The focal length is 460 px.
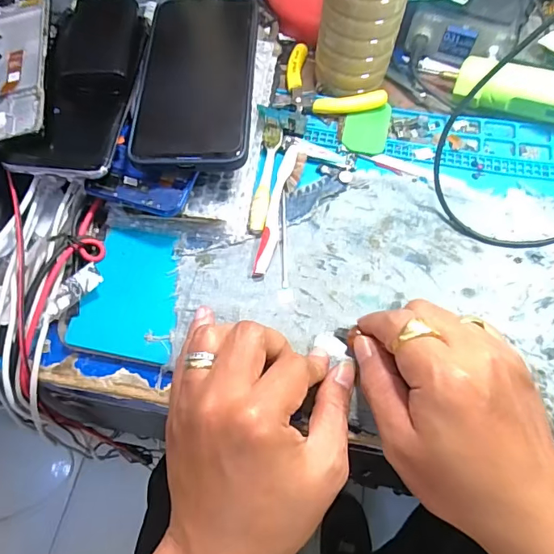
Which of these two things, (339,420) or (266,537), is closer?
(266,537)

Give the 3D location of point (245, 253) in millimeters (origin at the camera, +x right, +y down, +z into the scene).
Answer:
(-22, -17, 323)

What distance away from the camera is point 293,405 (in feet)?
0.773

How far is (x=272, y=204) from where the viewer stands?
0.332 metres

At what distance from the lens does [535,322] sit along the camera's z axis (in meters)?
0.304

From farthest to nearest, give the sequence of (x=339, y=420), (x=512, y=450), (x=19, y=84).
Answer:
(x=19, y=84)
(x=339, y=420)
(x=512, y=450)

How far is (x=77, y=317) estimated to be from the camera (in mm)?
299

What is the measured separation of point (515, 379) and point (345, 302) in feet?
0.374

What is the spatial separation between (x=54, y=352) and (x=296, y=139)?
233 millimetres

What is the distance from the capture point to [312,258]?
1.065 feet

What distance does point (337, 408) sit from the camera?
26.0 centimetres

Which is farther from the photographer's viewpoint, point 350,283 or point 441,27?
point 441,27

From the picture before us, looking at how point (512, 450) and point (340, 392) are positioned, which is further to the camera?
point (340, 392)

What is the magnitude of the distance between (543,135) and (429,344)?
0.810 ft

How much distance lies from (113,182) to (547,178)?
32.3 centimetres

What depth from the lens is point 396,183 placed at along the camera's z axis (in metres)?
0.354

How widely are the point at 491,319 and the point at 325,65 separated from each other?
9.44 inches

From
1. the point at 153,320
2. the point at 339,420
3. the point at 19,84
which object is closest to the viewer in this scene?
the point at 339,420

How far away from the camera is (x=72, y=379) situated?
11.45 inches

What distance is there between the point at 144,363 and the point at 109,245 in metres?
0.089

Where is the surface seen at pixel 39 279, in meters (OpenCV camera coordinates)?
(-0.157, 0.002, 0.303)

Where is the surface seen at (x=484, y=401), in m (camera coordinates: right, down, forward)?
(0.097, 0.058, 0.214)

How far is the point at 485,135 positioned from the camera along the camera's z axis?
1.228 feet
